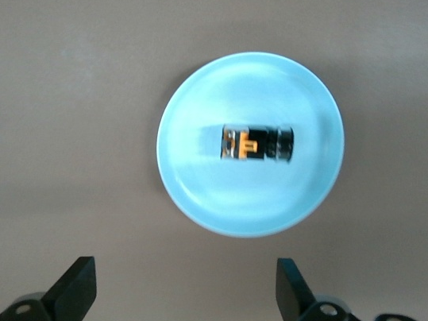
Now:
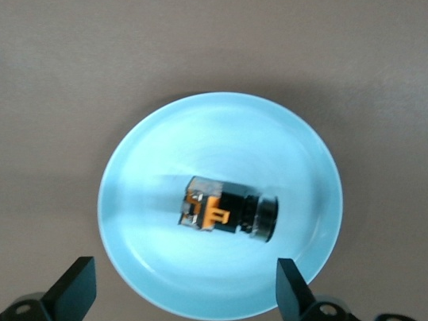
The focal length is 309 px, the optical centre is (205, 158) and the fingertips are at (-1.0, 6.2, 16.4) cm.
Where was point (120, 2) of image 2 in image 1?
out of view
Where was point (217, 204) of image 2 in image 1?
[247, 137]
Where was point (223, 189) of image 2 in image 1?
[249, 127]
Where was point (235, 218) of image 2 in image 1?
[262, 147]
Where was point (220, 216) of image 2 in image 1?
[251, 146]
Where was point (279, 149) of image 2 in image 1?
[288, 93]
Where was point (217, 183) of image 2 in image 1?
[244, 124]
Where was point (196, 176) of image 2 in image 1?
[227, 124]
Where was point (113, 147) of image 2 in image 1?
[160, 110]
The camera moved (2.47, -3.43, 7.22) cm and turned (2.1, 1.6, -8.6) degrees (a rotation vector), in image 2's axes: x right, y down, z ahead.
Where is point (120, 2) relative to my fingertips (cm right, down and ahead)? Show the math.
In image 1: out of view, so can't triangulate
Depth ≈ 21.9 cm
Right of the camera = (x - centre x) * depth / focal length = (120 - 205) * 21.9 / 309 = -6.0 cm
Down from the camera = (y - centre y) * depth / focal length = (2 - 158) * 21.9 / 309 = -11.1 cm
Offset = (right, down, depth) - fingertips = (-6.0, -11.1, 21.9) - (-1.0, 6.2, 16.4) = (-5.0, -17.3, 5.5) cm
If I closed now, would that point be between the fingertips? no
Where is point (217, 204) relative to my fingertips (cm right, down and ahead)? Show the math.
In image 1: (247, 137)
Lens distortion: small
Corrected for the turn = (247, 137) rotated by (-2.1, -1.6, 8.6) degrees = (240, 154)
Shift in y = 154 - 204 = -50 px
Pixels from centre = 154 - 158 = -4 px
Depth = (focal length * move down - pixels from centre * move ahead) / shift = (309 * (-3.43) - (-4) * 7.22) / (-50) = (-1059.87 - (-28.88)) / (-50) = -1030.99 / (-50) = 20.6 cm
Right of the camera = (x - centre x) * depth / focal length = (217 - 205) * 20.6 / 309 = 0.8 cm
Down from the camera = (y - centre y) * depth / focal length = (204 - 158) * 20.6 / 309 = 3.1 cm
Offset = (right, down, depth) - fingertips = (0.8, 3.1, 20.6) - (-1.0, 6.2, 16.4) = (1.8, -3.1, 4.2) cm
If I closed now, would that point be between the fingertips? no
